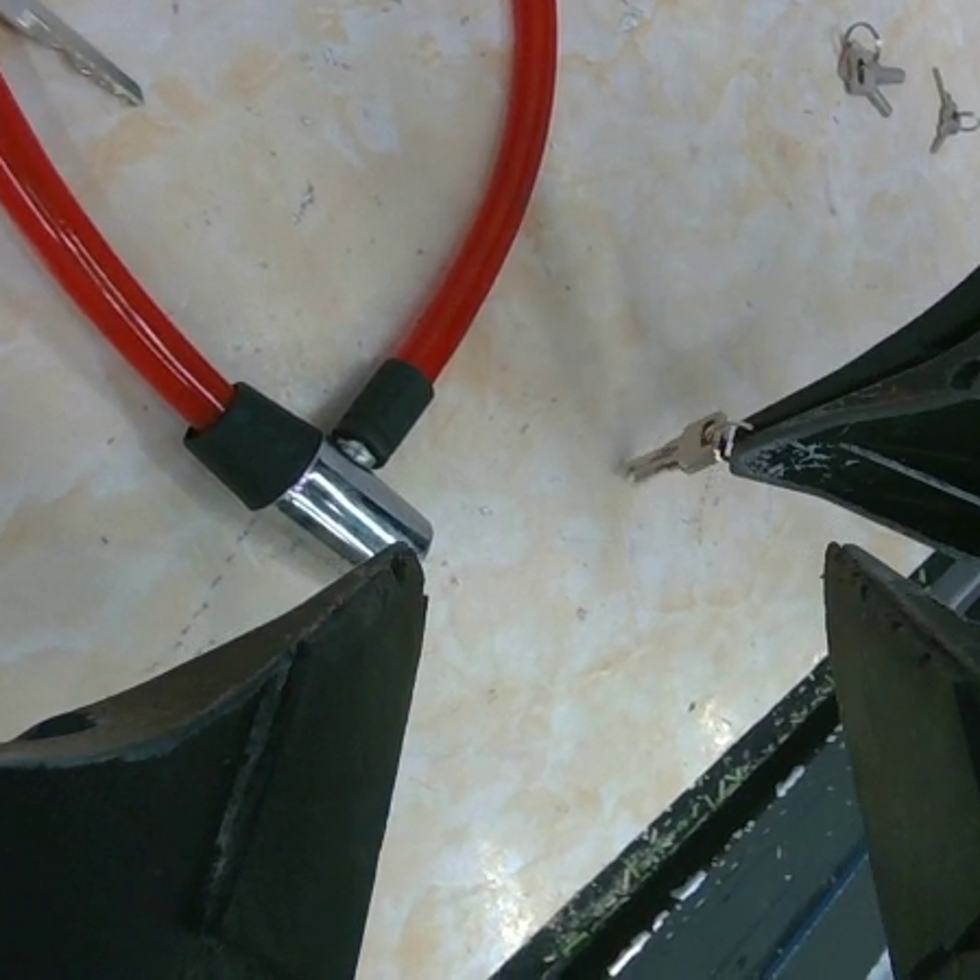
Prompt: From the camera, how far is the small silver key located at <703, 444>?
(A) 433 millimetres
(B) 264 millimetres
(C) 708 millimetres
Response: (B) 264 millimetres

Prompt: Is my end effector aligned on the small silver key located at <703, 444> inside 50 millimetres?
(A) Yes
(B) No
Response: (B) No

